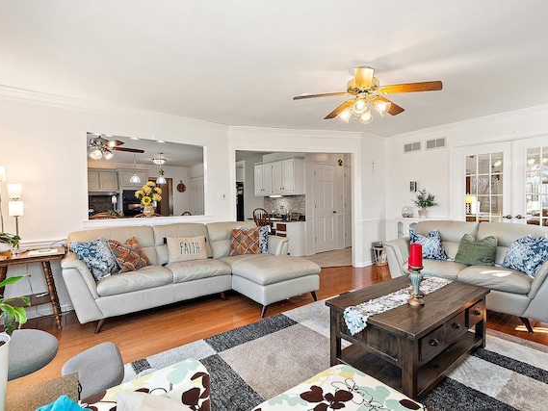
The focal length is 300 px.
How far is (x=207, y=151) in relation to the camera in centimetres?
466

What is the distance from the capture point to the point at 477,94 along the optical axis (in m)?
3.44

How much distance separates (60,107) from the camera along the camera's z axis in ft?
11.8

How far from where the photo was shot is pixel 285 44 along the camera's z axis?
2320 millimetres

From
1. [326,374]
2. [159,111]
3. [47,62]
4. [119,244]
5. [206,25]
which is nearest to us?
[326,374]

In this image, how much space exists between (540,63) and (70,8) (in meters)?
3.78

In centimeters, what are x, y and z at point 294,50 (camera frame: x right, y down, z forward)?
(17, -126, 241)

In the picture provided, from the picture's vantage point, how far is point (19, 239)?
10.3ft

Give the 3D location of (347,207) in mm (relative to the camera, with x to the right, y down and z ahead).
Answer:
(1887, 47, 7535)

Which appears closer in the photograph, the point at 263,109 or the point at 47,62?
the point at 47,62

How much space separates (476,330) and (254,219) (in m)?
5.40

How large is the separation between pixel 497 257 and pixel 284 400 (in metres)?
3.27

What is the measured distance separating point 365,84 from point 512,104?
263 cm

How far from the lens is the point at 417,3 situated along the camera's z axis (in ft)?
5.96

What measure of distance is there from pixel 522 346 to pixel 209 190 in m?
4.09

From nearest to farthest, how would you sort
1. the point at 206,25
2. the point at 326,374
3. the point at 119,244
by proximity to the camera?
1. the point at 326,374
2. the point at 206,25
3. the point at 119,244

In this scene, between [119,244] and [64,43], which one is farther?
[119,244]

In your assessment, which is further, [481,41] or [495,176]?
[495,176]

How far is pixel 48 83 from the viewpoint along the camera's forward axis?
10.3 feet

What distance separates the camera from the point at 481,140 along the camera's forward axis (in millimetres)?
4483

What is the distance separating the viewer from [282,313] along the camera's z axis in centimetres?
323

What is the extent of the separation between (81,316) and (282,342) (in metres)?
1.93

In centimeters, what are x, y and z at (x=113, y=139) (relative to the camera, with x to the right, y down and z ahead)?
(-211, -88, 401)
